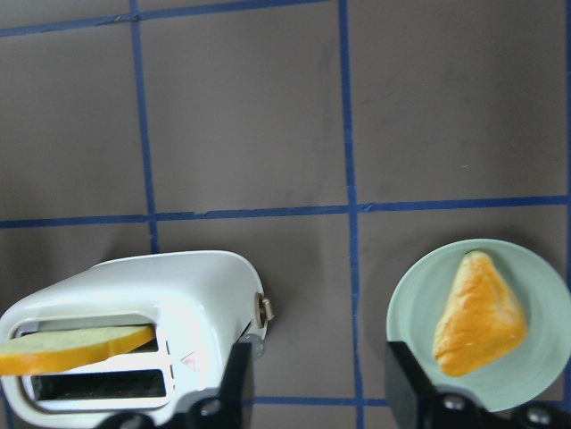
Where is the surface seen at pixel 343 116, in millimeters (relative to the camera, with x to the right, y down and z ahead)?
(59, -108, 469)

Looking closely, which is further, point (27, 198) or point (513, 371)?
point (27, 198)

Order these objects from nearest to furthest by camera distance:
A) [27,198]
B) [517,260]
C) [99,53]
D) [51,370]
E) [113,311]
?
1. [51,370]
2. [113,311]
3. [517,260]
4. [99,53]
5. [27,198]

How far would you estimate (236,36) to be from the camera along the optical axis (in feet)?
1.549

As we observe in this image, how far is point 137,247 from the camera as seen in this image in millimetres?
517

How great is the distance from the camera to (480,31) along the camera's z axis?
44.1 cm

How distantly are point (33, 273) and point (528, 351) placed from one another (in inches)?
24.30

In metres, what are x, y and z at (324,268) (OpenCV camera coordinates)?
(0.040, 0.068, 0.491)

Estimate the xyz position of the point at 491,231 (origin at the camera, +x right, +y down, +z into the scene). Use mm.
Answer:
(225, 23, 463)

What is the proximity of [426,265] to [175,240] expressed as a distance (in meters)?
0.301

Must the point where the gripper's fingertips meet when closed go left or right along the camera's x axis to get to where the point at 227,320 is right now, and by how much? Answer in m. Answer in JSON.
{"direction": "left", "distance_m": 0.067}

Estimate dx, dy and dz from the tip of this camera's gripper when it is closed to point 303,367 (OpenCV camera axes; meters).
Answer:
(0.005, 0.132, 0.349)

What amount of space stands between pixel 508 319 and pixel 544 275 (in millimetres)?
66

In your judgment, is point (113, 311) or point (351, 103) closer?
point (113, 311)

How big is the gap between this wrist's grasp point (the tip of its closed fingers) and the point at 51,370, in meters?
0.220

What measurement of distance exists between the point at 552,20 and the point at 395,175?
0.746 feet

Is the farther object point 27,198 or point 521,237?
point 27,198

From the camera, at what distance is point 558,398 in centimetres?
47.4

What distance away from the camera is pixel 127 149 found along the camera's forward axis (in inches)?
19.84

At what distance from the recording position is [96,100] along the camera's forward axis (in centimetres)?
50.1

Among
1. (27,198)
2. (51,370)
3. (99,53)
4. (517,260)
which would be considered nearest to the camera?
(51,370)

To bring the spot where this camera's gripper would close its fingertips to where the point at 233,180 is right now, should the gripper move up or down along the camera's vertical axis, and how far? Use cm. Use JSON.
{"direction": "up", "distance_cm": 9.8}

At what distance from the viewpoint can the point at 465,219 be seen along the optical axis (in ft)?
1.525

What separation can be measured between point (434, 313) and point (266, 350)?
207 millimetres

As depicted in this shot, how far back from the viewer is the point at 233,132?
1.595ft

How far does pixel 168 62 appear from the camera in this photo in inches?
19.11

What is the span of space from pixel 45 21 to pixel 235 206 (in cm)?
32.3
